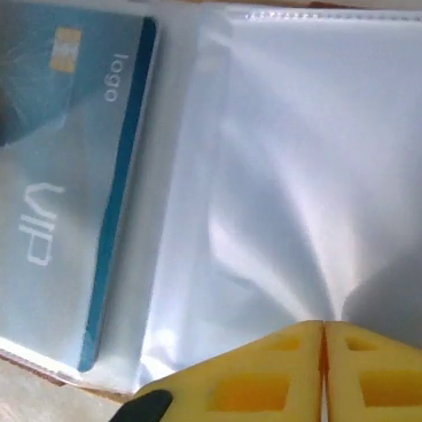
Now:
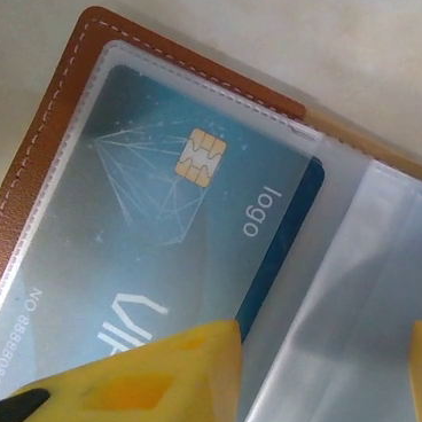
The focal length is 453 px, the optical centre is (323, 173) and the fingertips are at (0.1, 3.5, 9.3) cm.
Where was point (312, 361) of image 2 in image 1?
[190, 208]
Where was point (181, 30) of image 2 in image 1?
out of view
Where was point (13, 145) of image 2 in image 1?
out of view
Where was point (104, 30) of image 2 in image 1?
out of view
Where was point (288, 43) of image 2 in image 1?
out of view
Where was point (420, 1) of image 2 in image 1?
out of view
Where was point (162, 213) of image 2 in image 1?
[46, 107]
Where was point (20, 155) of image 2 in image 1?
out of view
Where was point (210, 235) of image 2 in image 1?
[83, 112]
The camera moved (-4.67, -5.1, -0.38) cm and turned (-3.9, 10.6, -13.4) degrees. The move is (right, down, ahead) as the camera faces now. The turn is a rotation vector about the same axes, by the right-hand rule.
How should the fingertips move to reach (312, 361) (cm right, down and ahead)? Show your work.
Match in image 1: (190, 208)
Lens distortion: small
Without the rotation = (190, 208) rotated by (3.9, -10.6, 13.4) degrees = (92, 134)
Parallax in y = 134 − 361 = -227 px
Pixels from centre = 134 − 173 = -39 px
Depth = (focal length × move down − pixels from centre × move ahead) / parallax = (453 × (-5.1) − (-39) × (-0.38)) / (-227) = (-2310.3 − 14.82) / (-227) = -2325.12 / (-227) = 10.2 cm
Right of the camera = (x − centre x) × depth / focal length = (312 − 323) × 10.2 / 453 = -0.2 cm
Down from the camera = (y − centre y) × depth / focal length = (361 − 173) × 10.2 / 453 = 4.2 cm
Offset = (right, down, depth) − fingertips = (-0.2, 4.2, 10.2) − (0.1, 3.5, 9.3) = (-0.3, 0.7, 0.9) cm
If I closed now, would that point be between the fingertips? maybe
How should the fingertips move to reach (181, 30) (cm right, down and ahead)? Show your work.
Match in image 1: out of view, so can't triangulate
Depth by eye ≈ 10.8 cm
Right of the camera = (x − centre x) × depth / focal length = (181 − 323) × 10.8 / 453 = -3.4 cm
Down from the camera = (y − centre y) × depth / focal length = (30 − 173) × 10.8 / 453 = -3.4 cm
Offset = (right, down, depth) − fingertips = (-3.4, -3.4, 10.8) − (0.1, 3.5, 9.3) = (-3.5, -6.9, 1.5) cm
If I closed now, would that point be between the fingertips? no
